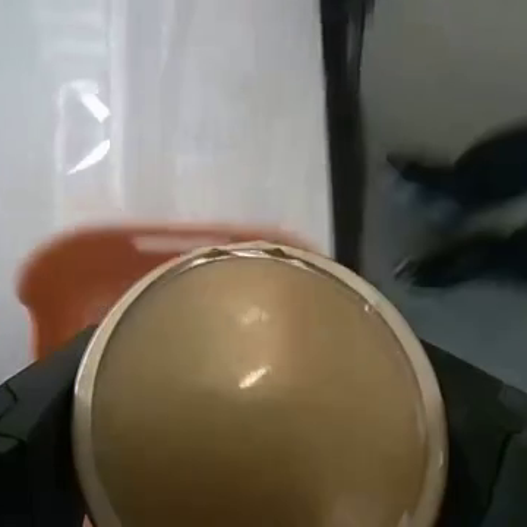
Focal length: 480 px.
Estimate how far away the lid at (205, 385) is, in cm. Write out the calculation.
True size ≈ 5.9 cm
Opposite edges: (76, 385), (436, 385)
Apparent size = 436 − 76 = 360 px
Distance from the camera = focal length × true size / apparent size = 480 × 5.9 / 360 = 7.9 cm
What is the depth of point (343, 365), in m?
0.077
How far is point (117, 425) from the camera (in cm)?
7.5
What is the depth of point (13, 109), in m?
0.282
